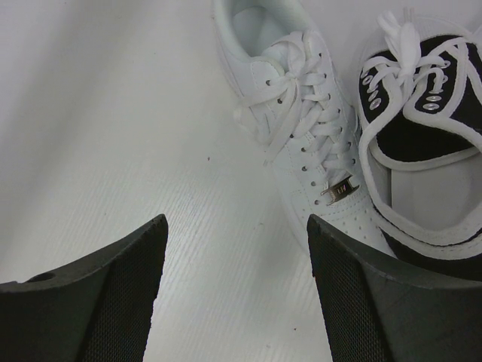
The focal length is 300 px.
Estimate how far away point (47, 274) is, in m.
0.079
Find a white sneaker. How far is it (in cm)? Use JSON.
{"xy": [273, 52], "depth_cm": 19.8}
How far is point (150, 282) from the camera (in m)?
0.120
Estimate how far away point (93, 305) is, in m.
0.074
